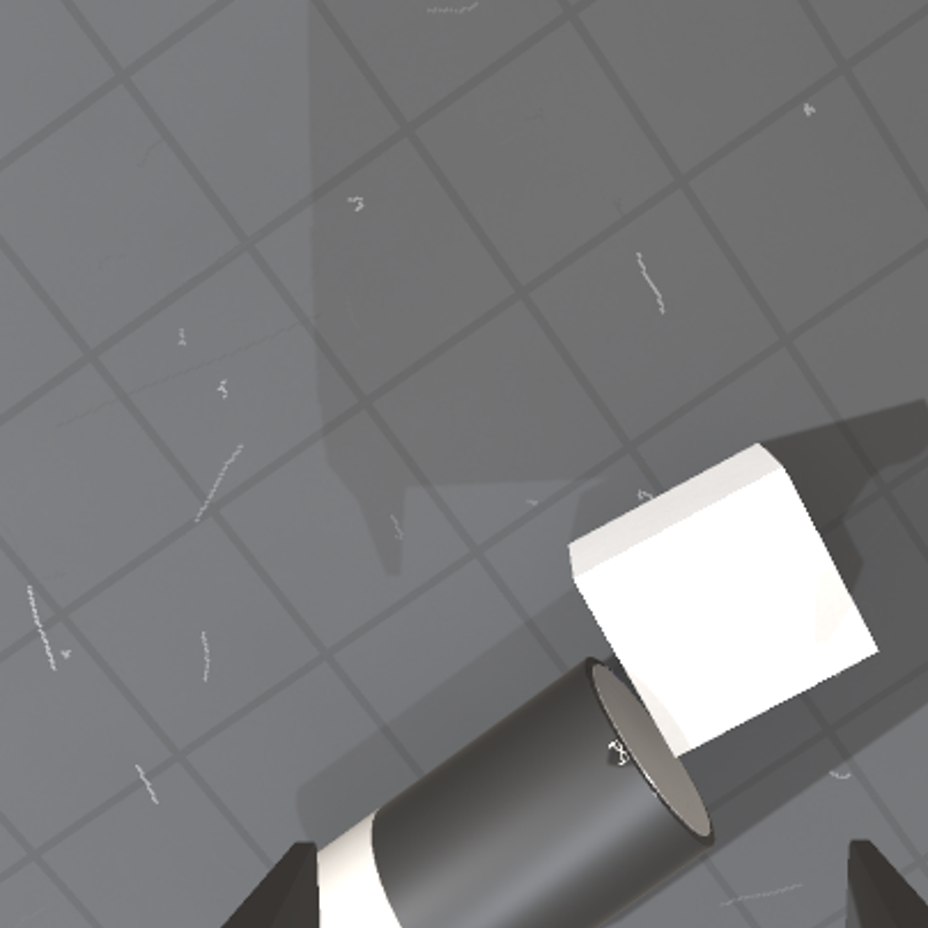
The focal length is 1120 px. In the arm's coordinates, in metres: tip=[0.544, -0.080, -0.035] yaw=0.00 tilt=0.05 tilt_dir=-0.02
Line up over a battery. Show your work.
Battery: pixel (520, 832)
Going straight down, the gripper lands at: (571, 775)
Offset right in the image ≈ -0.008 m
Offset up in the image ≈ -0.008 m
Image right, in the arm's axes = (cos(yaw), sin(yaw)) = (cos(0.00), sin(0.00)) = (1.000, 0.000)
Image up, in the arm's axes = (-sin(yaw), cos(yaw)) = (0.000, 1.000)
Move = offset right × image right + offset up × image up = -0.008 × (1.000, 0.000) + (-0.008) × (0.000, 1.000) = (-0.008, -0.008) m
Target = tip + move = (0.544, -0.080) + (-0.008, -0.008) = (0.536, -0.088) m
Length of the move = √((-0.008)² + (-0.008)²) = 0.011 m
Lined up before the move (within 0.02 m)? 0.011 < 0.02, so yes
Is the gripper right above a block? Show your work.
Block: pixel (720, 598)
Going straight down, the gripper lands at: (571, 775)
Offset right in the image ≈ 0.022 m
Offset up in the image ≈ 0.021 m
Image right, in the arm's axes = (cos(yaw), sin(yaw)) = (cos(0.00), sin(0.00)) = (1.000, 0.000)
Image up, in the arm's axes = (-sin(yaw), cos(yaw)) = (0.000, 1.000)
Move = offset right × image right + offset up × image up = 0.022 × (1.000, 0.000) + 0.021 × (0.000, 1.000) = (0.022, 0.021) m
Target = tip + move = (0.544, -0.080) + (0.022, 0.021) = (0.566, -0.059) m
Length of the move = √(0.022² + 0.021²) = 0.030 m
Lined up (within 0.02 m)? 0.030 ≥ 0.02, so no
